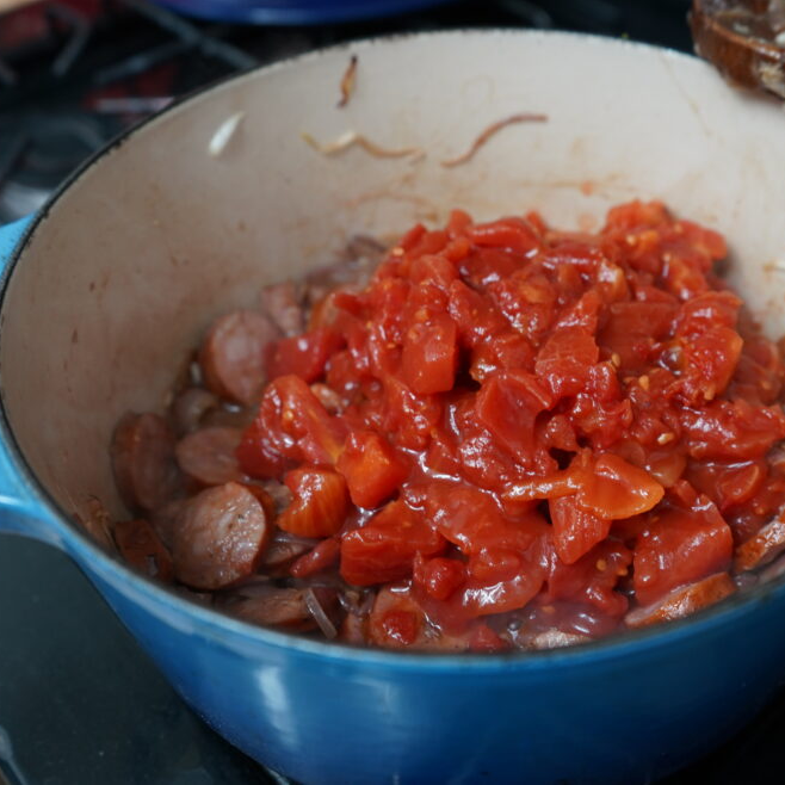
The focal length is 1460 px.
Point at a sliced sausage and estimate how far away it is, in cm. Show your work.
Position in the image: (682, 600)
Edge pixels: (624, 624), (733, 581)
Span in the image = √((733 - 624)² + (624 - 581)²) = 117 px
True span ≈ 3.2 cm
Depth = focal length × true span / span in the image = 1460 × 3.2 / 117 = 39.9 cm
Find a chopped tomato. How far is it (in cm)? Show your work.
Position in the image: (388, 545)
Edge pixels: (341, 569), (428, 525)
Span in the image = √((428 - 341)² + (569 - 525)²) = 97 px
True span ≈ 2.8 cm
Depth = focal length × true span / span in the image = 1460 × 2.8 / 97 = 42.1 cm
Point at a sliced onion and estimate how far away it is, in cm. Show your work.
Position in the image: (492, 133)
Edge pixels: (442, 165), (546, 115)
Span in the image = √((546 - 442)² + (165 - 115)²) = 115 px
True span ≈ 4.3 cm
Depth = focal length × true span / span in the image = 1460 × 4.3 / 115 = 54.6 cm
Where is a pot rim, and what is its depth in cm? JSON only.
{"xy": [475, 659], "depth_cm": 31.4}
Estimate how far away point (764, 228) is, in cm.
50.2
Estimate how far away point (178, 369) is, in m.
0.516
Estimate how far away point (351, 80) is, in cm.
50.8
